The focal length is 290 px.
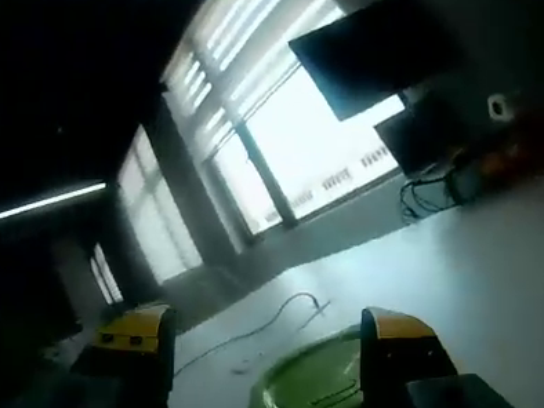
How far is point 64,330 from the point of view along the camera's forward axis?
3345mm

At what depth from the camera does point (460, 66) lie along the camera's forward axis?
0.925 meters

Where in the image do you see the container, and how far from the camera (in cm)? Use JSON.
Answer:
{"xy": [311, 393], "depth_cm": 22.7}

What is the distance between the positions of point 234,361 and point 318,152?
135.5 centimetres

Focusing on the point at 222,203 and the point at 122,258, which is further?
the point at 122,258

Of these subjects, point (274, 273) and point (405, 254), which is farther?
point (274, 273)

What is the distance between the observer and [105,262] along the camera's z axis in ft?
14.300

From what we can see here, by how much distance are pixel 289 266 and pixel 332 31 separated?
1.589 meters

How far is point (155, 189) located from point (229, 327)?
2577 mm

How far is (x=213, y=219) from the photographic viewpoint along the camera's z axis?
8.046 ft

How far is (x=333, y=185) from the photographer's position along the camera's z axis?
1694 millimetres

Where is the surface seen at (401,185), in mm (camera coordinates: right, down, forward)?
(671, -89, 1414)

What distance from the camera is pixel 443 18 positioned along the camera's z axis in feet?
2.906

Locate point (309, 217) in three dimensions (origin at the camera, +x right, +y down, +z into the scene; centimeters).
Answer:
(24.4, 8.4, 187.4)

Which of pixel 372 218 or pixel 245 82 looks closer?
pixel 372 218

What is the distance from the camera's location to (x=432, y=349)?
3.13 inches

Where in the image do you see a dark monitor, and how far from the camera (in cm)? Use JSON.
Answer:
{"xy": [369, 51], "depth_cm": 92.4}

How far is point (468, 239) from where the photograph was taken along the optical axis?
1.680ft

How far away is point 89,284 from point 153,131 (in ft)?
9.776
